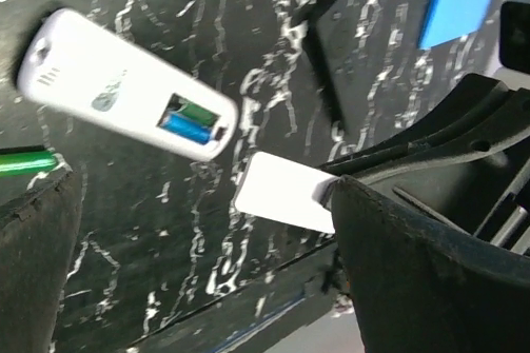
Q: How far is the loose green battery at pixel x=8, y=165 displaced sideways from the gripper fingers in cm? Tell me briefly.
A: Close to 9.3 cm left.
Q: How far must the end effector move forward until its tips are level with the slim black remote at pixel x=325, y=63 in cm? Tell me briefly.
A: Looks like 18.9 cm.
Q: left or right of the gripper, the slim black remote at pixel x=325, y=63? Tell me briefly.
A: Right, I think.
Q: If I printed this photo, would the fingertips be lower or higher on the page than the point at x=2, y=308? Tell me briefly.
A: The fingertips are higher in the photo.
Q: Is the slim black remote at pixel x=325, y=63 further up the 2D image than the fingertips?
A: Yes.
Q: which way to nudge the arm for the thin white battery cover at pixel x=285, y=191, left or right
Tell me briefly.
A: Going by the photo, right.
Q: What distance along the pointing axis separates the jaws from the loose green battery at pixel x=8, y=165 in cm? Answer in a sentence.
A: The loose green battery at pixel x=8, y=165 is 4.1 cm ahead.
